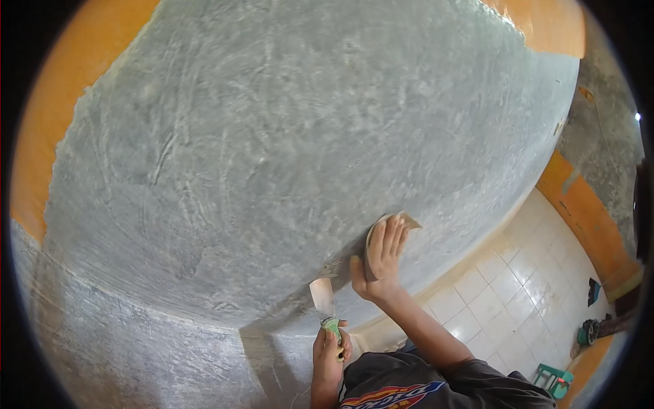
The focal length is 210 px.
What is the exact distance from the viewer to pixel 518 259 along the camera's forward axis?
65.73 inches

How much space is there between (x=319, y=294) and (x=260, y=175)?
249mm

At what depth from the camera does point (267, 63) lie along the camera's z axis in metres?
0.096

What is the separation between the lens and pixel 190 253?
6.83 inches

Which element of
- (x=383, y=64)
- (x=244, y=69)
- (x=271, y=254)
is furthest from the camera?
(x=271, y=254)

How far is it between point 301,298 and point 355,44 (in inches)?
15.74

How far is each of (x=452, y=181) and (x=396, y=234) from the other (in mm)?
128

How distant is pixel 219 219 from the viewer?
0.164 meters

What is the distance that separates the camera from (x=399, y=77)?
0.440 feet

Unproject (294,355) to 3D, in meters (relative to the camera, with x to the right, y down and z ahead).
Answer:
(-0.110, 0.436, 0.521)

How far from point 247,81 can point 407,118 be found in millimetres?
139

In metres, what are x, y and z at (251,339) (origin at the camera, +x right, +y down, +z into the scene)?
(-0.185, 0.298, 0.394)

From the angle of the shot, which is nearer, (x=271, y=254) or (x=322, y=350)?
(x=271, y=254)

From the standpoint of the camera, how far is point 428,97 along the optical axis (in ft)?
0.521

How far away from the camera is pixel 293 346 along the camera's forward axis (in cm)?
55.4

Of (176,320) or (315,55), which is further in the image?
(176,320)

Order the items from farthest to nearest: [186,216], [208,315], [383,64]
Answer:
[208,315], [186,216], [383,64]

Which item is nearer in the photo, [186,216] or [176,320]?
[186,216]

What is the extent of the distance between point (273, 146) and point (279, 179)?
0.102 ft

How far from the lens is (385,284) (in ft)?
1.090

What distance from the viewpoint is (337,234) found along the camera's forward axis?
0.261 metres

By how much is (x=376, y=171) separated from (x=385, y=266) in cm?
18.5

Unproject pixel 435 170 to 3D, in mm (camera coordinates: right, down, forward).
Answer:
(138, -53, 250)
